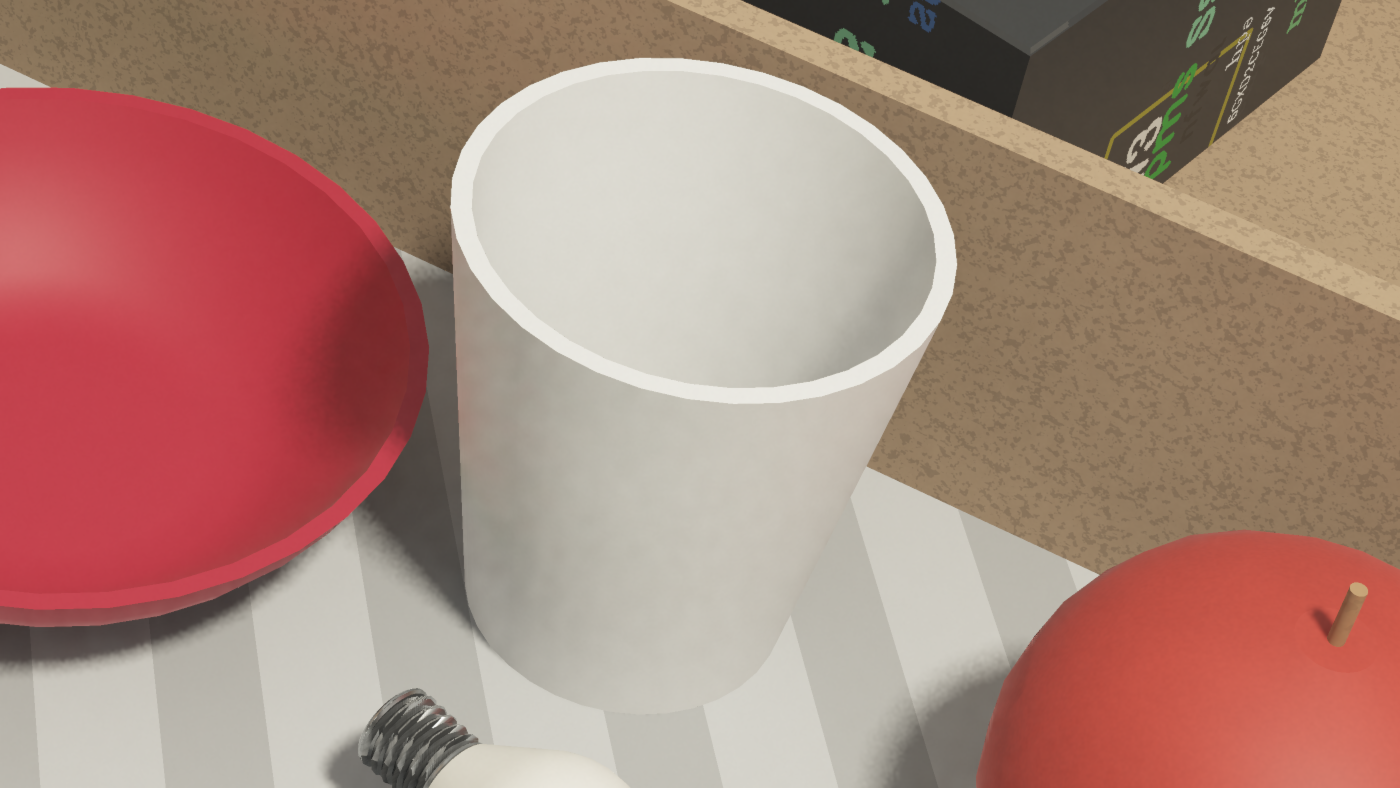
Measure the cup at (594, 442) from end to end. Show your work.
True span ≈ 9.9 cm
Opposite edges: (491, 646), (780, 79)
Apparent span = sqrt((780 - 491)^2 + (646 - 79)^2) = 636 px
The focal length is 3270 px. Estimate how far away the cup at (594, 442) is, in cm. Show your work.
Depth = focal length * true span / apparent span = 3270 * 9.9 / 636 = 50.9 cm
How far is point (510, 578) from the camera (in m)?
0.493
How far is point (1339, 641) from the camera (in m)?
0.438
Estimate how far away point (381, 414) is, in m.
0.512
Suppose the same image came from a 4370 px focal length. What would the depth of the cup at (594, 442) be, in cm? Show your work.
Depth = focal length * true span / apparent span = 4370 * 9.9 / 636 = 68.0 cm
